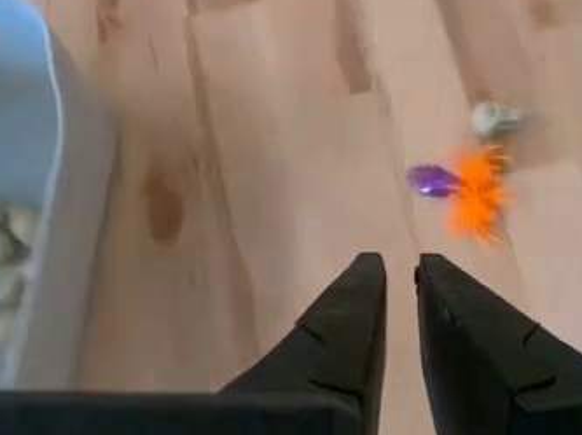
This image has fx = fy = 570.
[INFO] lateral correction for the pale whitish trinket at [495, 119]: Right.
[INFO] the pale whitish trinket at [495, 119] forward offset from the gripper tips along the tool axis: 16 centimeters.
